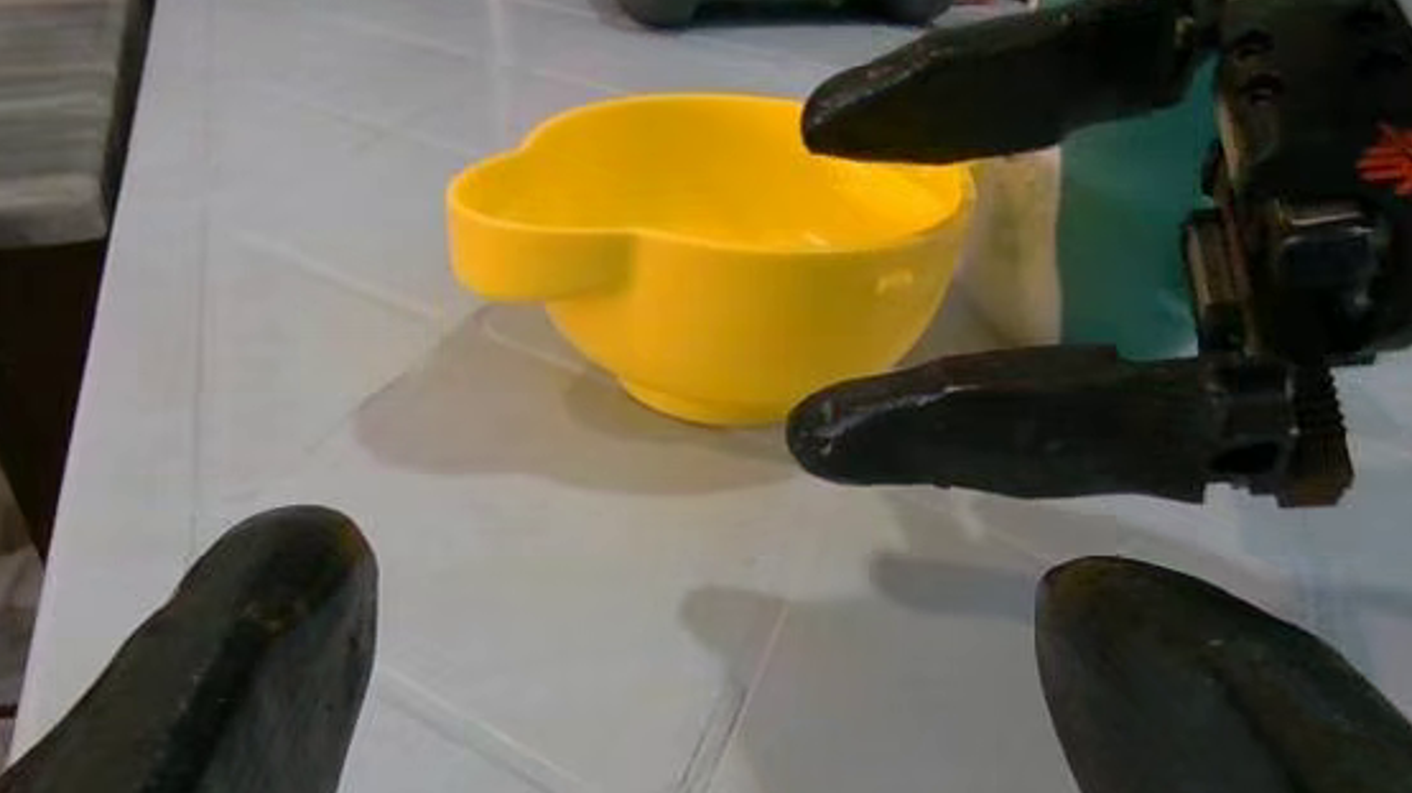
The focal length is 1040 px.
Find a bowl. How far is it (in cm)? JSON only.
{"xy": [737, 271], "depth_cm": 20.7}
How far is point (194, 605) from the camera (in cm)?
7.7
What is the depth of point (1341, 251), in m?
0.136
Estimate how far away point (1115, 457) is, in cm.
15.1
